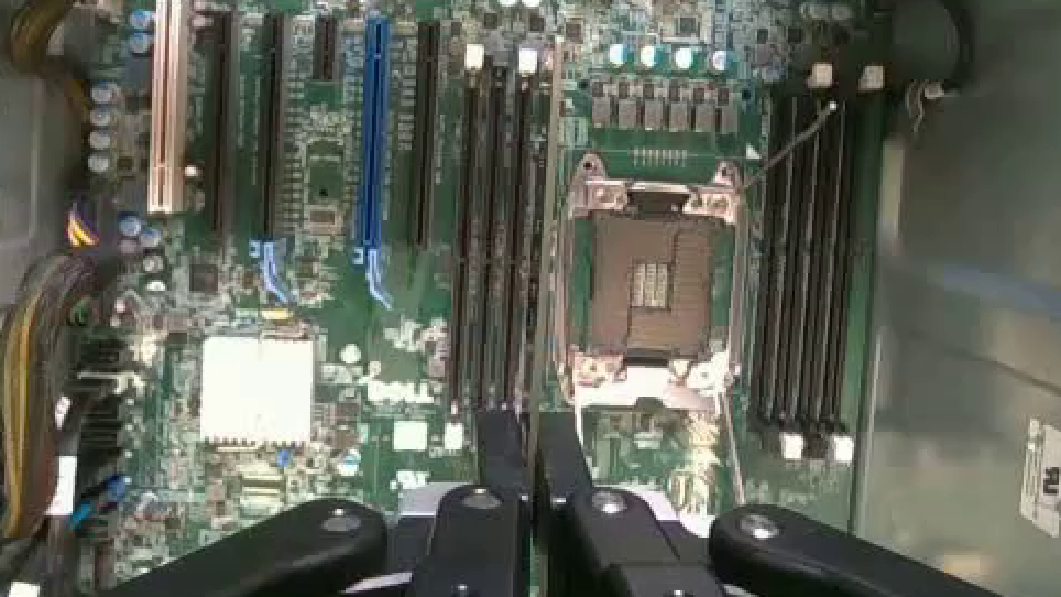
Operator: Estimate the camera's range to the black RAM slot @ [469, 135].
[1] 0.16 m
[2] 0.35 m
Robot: 2
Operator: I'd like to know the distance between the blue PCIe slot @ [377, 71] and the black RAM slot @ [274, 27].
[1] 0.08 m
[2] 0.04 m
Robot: 2
